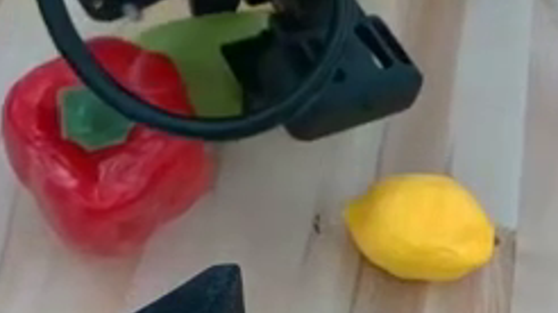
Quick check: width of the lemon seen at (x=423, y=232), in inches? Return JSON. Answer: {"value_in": 2.6}
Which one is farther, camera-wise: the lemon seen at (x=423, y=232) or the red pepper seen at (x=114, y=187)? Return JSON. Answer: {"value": "lemon"}
